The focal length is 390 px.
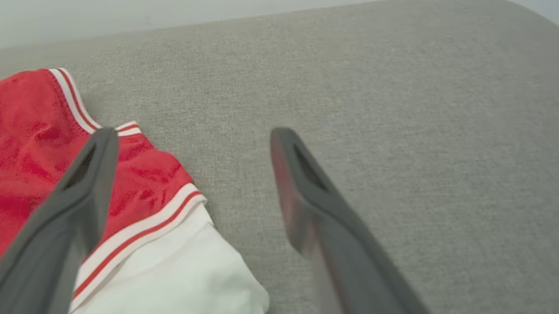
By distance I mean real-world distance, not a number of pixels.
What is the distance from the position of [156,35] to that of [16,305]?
41.6 centimetres

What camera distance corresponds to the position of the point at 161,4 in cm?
56.6

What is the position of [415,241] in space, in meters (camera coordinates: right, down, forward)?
(0.071, 0.045, 0.232)

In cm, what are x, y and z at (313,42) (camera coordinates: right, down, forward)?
(3.3, -11.1, 38.1)

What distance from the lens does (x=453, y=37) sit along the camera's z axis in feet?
1.273

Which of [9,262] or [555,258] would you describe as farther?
[555,258]

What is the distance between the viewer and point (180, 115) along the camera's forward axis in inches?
11.58

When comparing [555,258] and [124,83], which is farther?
[124,83]

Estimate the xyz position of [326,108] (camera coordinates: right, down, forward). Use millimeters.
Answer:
(34, -38, 305)

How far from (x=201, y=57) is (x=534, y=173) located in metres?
0.266

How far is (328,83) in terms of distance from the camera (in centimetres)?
32.7

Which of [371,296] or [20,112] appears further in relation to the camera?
[20,112]

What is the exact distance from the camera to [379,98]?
1.035 feet

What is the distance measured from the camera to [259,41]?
0.388 meters

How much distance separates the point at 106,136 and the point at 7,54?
0.430m

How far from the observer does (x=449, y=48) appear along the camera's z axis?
0.372 m

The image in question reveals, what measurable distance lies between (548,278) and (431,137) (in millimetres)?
102

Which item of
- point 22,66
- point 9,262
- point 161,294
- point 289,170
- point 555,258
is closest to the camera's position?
point 9,262

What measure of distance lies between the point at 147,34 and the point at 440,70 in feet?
0.995

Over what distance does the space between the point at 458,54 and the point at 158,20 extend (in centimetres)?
42.9

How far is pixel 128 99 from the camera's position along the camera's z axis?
0.310 metres

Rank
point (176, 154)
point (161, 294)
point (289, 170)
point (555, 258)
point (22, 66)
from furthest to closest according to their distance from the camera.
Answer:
point (22, 66) → point (176, 154) → point (555, 258) → point (161, 294) → point (289, 170)

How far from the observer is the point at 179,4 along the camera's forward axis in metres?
0.572
